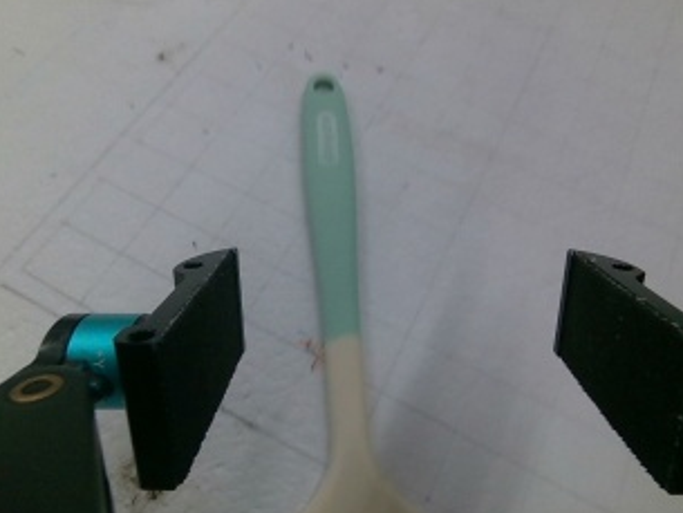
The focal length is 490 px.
The z-distance from the camera to the point at (319,316) is 15 cm.
Of the point at (594,52) and the point at (498,204), the one farther from the camera is the point at (594,52).
Along the camera's viewing axis, the point at (301,272) is 16 cm out.
In this image, the depth of the point at (413,115) is roughly 19 cm.
The Euclidean distance from the point at (413,115) to the point at (498,204) measures 5 cm.
The image puts the point at (435,108) at a depth of 19 cm.
